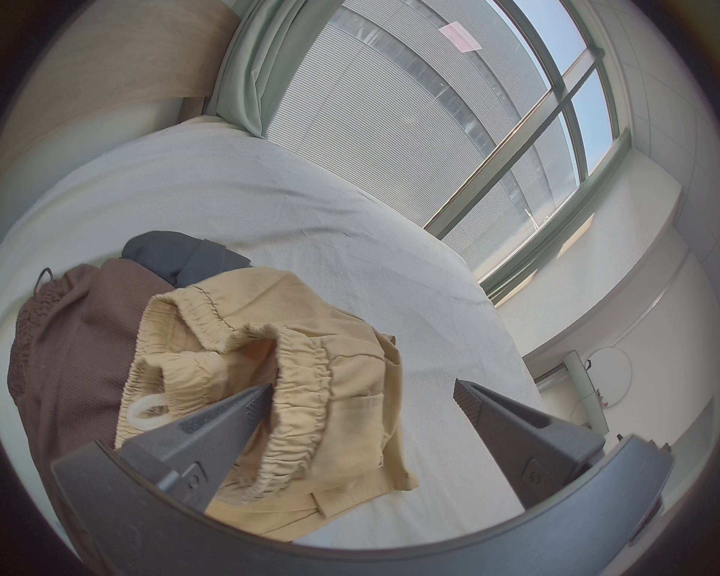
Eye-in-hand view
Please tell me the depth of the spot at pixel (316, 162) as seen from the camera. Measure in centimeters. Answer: Around 94.7cm
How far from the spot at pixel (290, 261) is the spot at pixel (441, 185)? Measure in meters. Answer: Around 1.319m
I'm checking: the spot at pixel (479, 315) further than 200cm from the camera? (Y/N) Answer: N
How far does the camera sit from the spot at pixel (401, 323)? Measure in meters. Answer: Around 0.402m
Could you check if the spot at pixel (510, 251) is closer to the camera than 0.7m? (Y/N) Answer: N
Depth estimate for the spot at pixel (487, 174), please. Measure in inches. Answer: Around 42.7in
